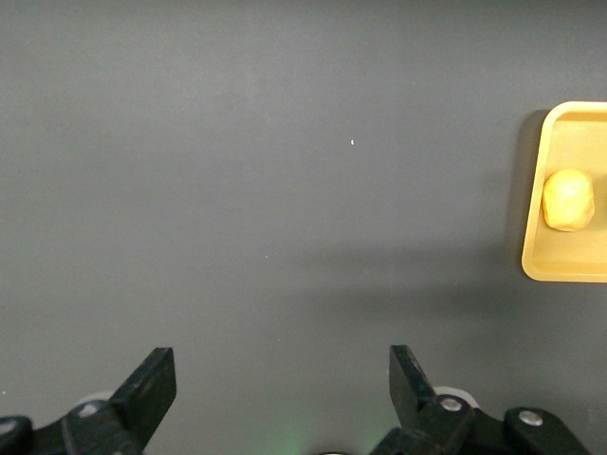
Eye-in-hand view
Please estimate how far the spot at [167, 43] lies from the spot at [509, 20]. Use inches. They're about 19.0 inches apart.
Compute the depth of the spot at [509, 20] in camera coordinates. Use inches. Close to 20.1 inches.
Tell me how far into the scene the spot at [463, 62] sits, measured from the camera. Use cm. Roughly 52.2 centimeters from the viewpoint.
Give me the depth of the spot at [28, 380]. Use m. Somewhere near 0.640 meters.
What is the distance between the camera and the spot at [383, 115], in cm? The depth is 53.9 centimeters.
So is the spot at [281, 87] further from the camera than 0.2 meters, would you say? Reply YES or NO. YES
